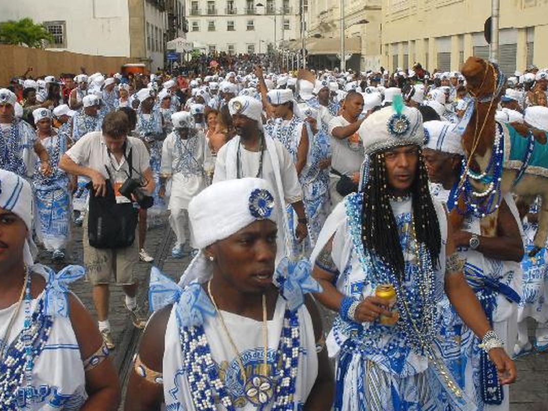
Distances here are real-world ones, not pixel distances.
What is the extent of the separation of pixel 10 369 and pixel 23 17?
50.7 m

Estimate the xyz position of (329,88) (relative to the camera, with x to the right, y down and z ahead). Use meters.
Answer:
(1.35, -2.83, 19.97)

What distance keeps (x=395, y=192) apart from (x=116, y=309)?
5149mm

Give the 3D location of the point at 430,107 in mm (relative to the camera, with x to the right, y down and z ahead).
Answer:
(1497, -935, 7887)

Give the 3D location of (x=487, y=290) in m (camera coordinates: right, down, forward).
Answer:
(1.18, 0.47, 4.57)

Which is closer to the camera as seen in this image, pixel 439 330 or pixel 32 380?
pixel 32 380

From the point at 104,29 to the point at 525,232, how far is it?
47018 mm

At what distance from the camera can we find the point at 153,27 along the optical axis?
6018 centimetres

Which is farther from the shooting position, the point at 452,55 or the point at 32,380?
the point at 452,55

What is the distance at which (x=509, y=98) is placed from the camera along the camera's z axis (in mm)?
11255

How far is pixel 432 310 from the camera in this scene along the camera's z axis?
3671 mm

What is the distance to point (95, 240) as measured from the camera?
22.9ft

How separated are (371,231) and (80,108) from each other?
12.4m

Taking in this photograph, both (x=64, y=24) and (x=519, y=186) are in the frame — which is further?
(x=64, y=24)

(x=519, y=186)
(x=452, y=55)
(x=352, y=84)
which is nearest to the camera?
(x=519, y=186)

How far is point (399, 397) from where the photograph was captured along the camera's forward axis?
3.61m

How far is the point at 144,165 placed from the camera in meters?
7.40

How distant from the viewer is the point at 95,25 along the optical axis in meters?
51.1

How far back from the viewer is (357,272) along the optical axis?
3674 mm

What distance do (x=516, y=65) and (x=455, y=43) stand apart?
766 cm

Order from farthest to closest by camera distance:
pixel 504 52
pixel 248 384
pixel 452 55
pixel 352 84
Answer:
pixel 452 55, pixel 504 52, pixel 352 84, pixel 248 384

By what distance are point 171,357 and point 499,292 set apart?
242cm

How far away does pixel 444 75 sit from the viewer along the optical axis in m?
26.2
